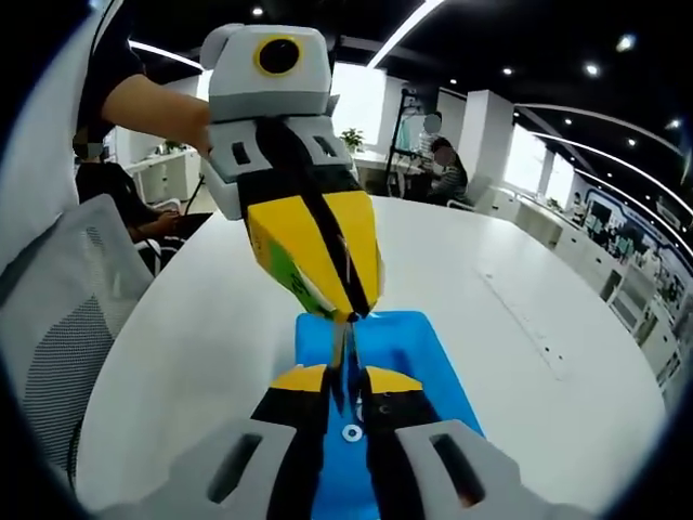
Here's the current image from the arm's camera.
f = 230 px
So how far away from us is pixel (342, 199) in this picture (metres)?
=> I'd estimate 0.091 m.
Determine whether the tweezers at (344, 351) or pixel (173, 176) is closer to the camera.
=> Looks like the tweezers at (344, 351).
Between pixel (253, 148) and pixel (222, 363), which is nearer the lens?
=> It looks like pixel (253, 148) is nearer.
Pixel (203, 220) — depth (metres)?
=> I'd say 0.936 m.
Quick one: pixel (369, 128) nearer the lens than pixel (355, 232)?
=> No
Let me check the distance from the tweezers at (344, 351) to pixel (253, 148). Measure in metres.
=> I'd say 0.106 m.
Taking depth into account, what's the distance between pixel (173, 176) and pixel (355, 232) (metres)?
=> That's roughly 3.564 m.
